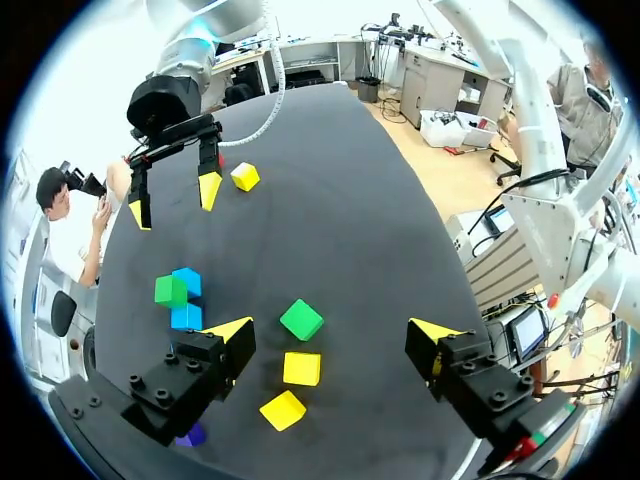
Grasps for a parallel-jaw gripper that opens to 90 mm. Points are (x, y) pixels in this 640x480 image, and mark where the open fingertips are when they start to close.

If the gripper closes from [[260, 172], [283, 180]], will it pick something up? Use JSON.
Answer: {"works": false, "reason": "finger_hits_object"}

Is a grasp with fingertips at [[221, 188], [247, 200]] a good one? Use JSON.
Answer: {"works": false, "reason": "misses"}

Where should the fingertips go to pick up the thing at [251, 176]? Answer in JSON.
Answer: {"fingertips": [[230, 193], [259, 167]]}

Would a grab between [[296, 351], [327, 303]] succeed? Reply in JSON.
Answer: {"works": false, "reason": "blocked"}

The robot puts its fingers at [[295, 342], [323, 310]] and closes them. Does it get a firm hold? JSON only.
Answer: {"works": true}

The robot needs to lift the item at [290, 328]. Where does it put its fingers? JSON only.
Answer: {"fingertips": [[286, 306], [324, 338]]}

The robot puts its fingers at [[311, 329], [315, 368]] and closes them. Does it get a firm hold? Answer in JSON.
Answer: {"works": false, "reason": "finger_hits_object"}

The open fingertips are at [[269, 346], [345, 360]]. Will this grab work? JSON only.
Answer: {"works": true}

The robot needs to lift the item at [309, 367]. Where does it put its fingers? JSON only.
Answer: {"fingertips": [[279, 363], [332, 367]]}

